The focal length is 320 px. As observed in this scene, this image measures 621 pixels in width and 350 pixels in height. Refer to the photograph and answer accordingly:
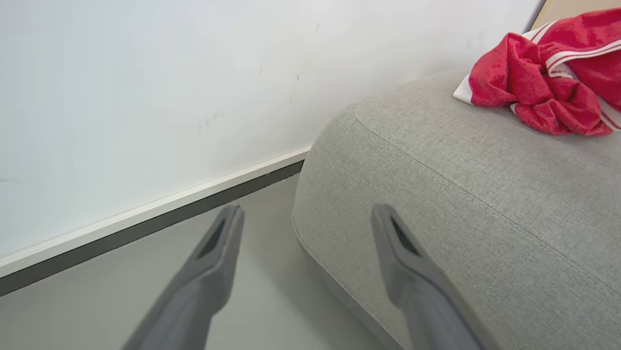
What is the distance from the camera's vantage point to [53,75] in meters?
0.36

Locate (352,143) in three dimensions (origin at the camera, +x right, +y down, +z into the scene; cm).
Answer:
(5.2, -3.8, 39.3)

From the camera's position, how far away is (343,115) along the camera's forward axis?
16.75 inches

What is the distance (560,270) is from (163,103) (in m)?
0.52

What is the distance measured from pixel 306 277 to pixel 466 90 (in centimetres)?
40.1

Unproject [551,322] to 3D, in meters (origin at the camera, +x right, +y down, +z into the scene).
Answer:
(0.209, 0.127, 0.268)

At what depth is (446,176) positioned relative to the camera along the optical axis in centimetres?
33.3

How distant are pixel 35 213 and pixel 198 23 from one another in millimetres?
356

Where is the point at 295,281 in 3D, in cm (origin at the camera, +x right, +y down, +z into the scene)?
(-2.6, 19.6, 57.4)

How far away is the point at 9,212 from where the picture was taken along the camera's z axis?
0.40m

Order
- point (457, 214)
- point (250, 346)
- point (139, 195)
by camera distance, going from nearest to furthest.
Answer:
point (457, 214) < point (250, 346) < point (139, 195)

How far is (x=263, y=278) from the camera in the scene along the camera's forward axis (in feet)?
1.85

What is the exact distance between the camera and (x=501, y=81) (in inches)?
14.77

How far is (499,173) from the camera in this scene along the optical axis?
0.33 m

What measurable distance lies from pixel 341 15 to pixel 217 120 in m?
0.31

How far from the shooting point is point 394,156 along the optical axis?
0.36 meters

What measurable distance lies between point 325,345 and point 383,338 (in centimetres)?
10.2

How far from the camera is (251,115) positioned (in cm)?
61.0

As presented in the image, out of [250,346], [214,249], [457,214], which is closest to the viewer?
[214,249]

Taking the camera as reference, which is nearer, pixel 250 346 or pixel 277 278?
pixel 250 346

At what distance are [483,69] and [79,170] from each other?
553mm

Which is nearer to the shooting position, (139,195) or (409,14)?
(139,195)

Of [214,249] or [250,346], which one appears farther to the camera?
[250,346]
